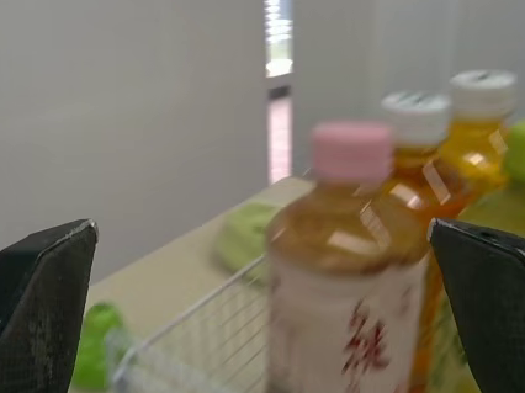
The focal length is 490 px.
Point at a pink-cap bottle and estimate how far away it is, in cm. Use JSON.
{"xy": [349, 249], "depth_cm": 18.9}
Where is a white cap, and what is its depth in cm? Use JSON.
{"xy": [417, 116], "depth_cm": 20.8}
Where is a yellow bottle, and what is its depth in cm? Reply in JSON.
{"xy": [483, 94], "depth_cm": 23.7}
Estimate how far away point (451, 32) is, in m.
0.95
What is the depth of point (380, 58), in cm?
91.6
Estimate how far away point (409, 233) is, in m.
0.20
